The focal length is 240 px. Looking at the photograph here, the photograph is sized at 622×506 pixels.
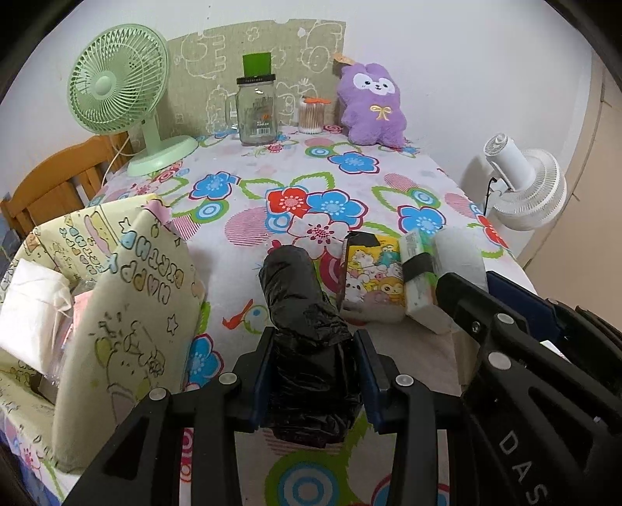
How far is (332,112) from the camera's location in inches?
19.03

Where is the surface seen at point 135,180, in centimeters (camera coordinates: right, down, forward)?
(-34.7, -17.9, 34.4)

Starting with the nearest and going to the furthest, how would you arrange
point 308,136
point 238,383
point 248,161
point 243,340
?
point 238,383 < point 243,340 < point 248,161 < point 308,136

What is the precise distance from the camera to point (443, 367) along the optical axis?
149mm

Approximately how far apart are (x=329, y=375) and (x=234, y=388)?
0.128ft

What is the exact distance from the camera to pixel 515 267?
21.7cm

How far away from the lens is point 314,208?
10.38 inches

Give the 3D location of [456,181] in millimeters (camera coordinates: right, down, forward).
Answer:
(477, -300, 653)

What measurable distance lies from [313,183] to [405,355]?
239 millimetres

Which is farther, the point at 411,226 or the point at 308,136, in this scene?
the point at 308,136

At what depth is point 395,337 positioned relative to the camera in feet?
0.544

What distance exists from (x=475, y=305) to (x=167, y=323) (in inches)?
6.20

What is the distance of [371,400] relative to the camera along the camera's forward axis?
0.072 metres

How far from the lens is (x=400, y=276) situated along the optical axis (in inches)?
6.69

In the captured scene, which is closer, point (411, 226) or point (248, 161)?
point (411, 226)

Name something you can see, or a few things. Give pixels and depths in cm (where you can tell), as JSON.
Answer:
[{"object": "green-and-white wrapped pack", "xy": [420, 273], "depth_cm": 15.3}, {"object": "purple plush animal", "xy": [369, 105], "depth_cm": 36.9}, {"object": "mint-green desk fan", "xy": [117, 86]}, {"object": "clear glass jar", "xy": [257, 113]}, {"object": "yellow cartoon-print tissue pack", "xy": [373, 276], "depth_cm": 17.2}, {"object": "flower-print tablecloth", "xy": [350, 164], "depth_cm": 34.8}]

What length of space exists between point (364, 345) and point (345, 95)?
48.7cm

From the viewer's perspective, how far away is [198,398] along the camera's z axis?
0.061 meters
